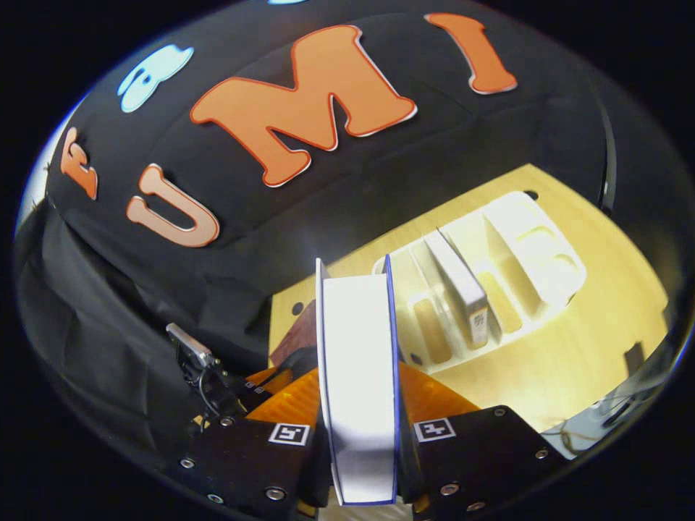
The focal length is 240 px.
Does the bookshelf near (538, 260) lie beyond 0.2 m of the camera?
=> Yes
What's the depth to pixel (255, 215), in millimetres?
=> 541 mm
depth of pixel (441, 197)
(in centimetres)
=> 64.4 cm
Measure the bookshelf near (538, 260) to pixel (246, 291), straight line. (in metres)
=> 0.891 m
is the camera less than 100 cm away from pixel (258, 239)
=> Yes
